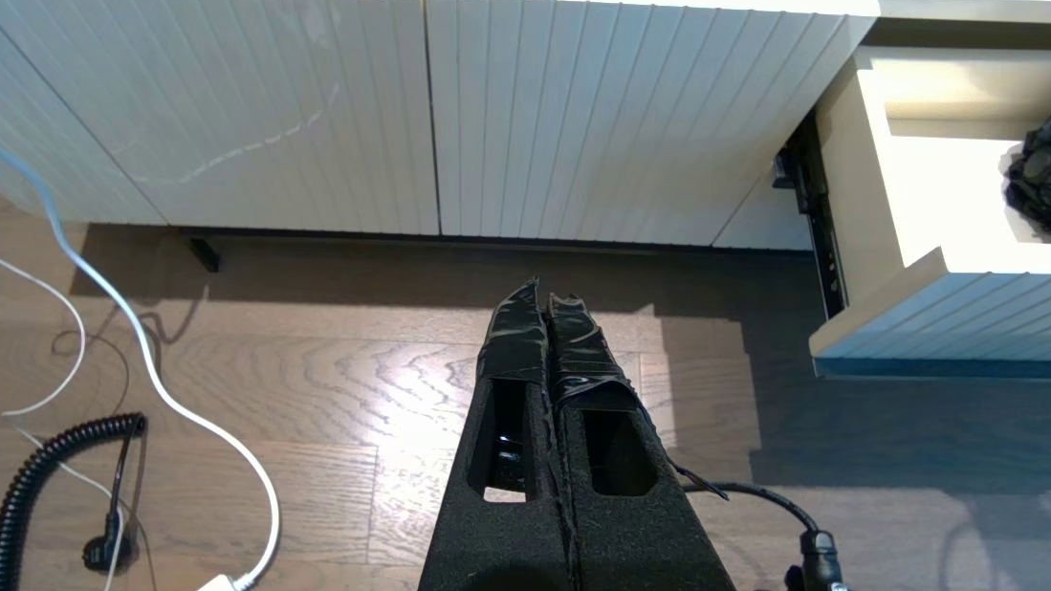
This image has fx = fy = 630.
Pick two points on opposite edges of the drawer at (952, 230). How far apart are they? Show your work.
Physical span ≈ 23.3 cm
Edges: (950, 360), (957, 50)
Span in pixels = √((957 − 950)² + (360 − 50)²) = 310 px
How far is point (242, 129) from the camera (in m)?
0.527
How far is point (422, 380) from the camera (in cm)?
77.1
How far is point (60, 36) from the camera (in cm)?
43.5
